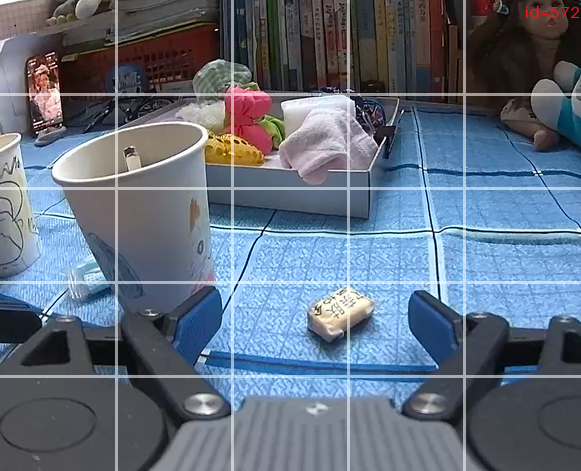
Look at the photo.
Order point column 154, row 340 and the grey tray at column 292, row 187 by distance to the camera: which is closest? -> point column 154, row 340
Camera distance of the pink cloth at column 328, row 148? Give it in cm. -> approximately 26.1 cm
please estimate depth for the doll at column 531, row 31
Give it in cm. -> approximately 36.4 cm
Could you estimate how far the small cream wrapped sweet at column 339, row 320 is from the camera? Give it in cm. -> approximately 16.9 cm
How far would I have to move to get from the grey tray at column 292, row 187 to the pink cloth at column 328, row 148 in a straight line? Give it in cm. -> approximately 3.7 cm
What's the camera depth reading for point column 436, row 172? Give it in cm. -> approximately 31.6 cm
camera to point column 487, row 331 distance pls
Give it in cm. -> approximately 7.9 cm
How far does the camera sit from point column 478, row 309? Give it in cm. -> approximately 17.4 cm
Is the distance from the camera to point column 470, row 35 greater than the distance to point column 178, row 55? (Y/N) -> N
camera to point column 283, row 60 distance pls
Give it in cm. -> approximately 58.1 cm
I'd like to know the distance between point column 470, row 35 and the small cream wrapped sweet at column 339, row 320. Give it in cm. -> approximately 46.4 cm
